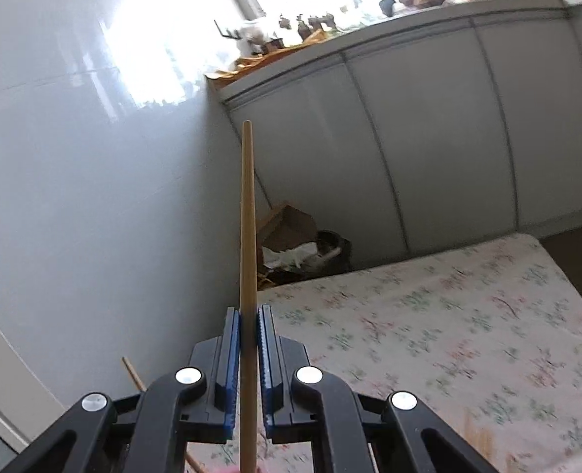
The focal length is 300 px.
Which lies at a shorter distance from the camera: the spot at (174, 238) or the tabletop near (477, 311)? tabletop near (477, 311)
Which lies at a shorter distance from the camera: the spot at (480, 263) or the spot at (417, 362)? spot at (417, 362)
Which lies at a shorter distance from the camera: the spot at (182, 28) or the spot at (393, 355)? spot at (393, 355)
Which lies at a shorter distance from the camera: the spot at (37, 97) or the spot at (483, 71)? spot at (37, 97)
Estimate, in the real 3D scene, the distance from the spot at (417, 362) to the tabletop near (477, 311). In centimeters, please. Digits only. 11.4
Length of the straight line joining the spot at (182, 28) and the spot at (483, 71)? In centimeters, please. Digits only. 89.4
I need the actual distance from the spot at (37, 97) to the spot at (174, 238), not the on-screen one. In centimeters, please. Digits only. 39.7
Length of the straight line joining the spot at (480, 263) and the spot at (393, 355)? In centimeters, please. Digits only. 21.4
